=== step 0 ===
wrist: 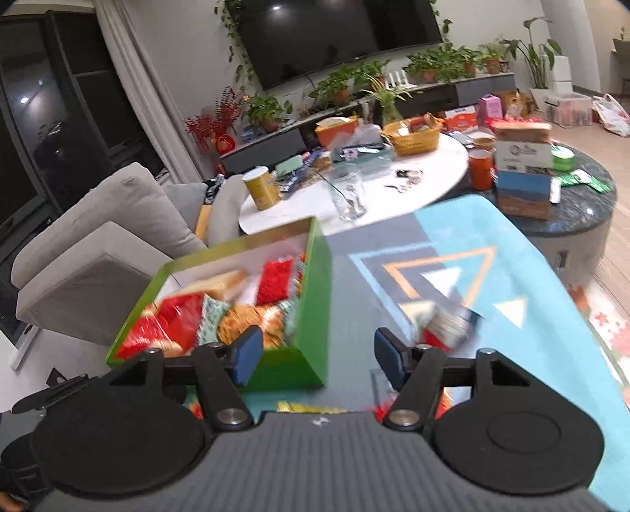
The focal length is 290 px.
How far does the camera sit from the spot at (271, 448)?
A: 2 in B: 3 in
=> A
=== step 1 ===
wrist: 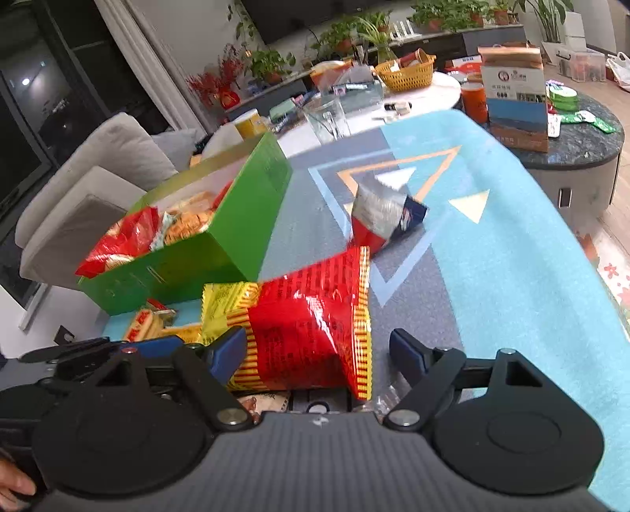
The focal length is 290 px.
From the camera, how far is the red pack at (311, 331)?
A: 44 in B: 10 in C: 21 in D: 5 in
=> D
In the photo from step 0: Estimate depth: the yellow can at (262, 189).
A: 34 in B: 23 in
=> A
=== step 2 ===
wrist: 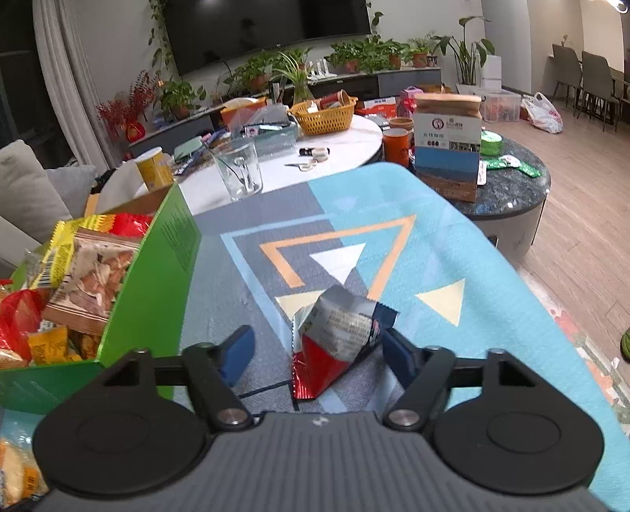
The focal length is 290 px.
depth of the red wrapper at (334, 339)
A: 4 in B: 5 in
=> B
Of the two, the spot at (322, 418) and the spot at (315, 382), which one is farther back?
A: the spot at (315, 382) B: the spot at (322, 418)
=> A
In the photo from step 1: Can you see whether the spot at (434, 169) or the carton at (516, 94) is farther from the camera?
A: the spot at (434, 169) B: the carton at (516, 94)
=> B
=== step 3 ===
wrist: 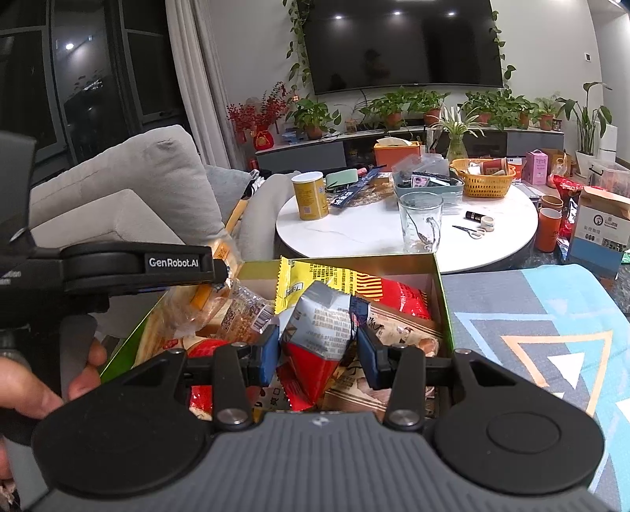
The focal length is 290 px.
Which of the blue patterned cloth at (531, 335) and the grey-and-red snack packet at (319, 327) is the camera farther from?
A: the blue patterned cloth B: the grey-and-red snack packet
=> A
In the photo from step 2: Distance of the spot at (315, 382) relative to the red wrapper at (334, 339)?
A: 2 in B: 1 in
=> B
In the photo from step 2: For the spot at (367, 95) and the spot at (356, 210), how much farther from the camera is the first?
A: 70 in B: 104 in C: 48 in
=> A
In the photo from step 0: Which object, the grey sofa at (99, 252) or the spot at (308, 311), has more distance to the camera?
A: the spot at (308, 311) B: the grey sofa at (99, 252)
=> B
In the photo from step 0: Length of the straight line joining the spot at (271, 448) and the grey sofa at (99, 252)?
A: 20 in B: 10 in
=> A
